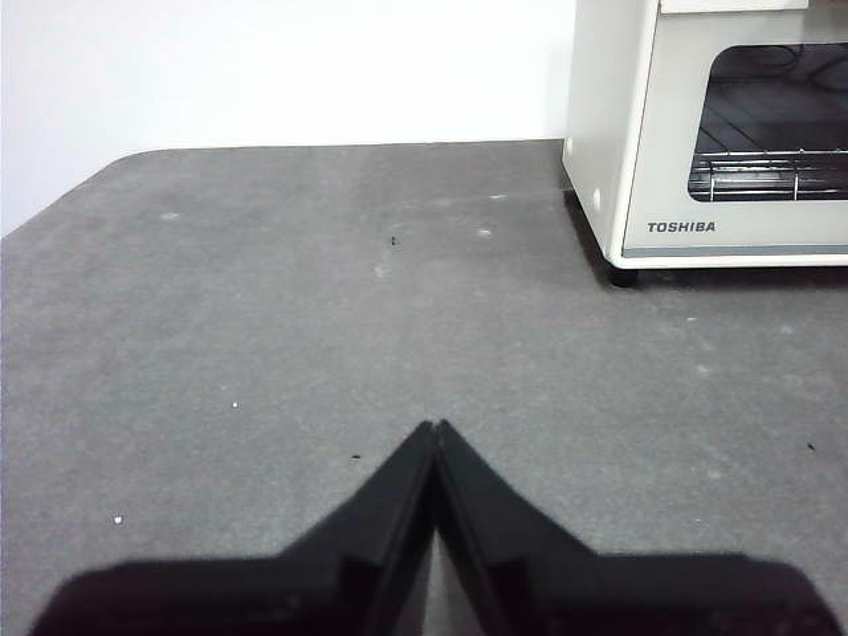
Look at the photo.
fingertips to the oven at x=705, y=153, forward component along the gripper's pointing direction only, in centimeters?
24.7
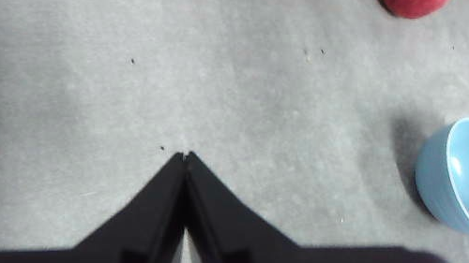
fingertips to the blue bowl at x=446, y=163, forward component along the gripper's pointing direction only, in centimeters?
22.6
